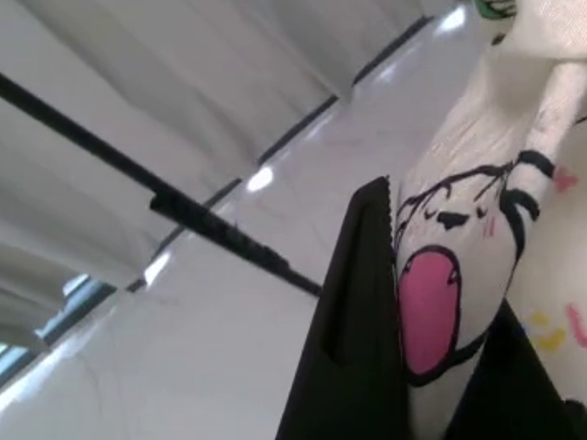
What distance is the point at (x=142, y=335) from the camera at?
~1.76 meters
Judge whether the point at (x=195, y=43) lies more than 1.8 meters away from the camera. Answer yes or no.
no
At what distance from the camera does the point at (x=89, y=340) appear?
~1.88 meters
is the camera less than 2 meters away from the point at (x=361, y=0)
Answer yes or no.
yes
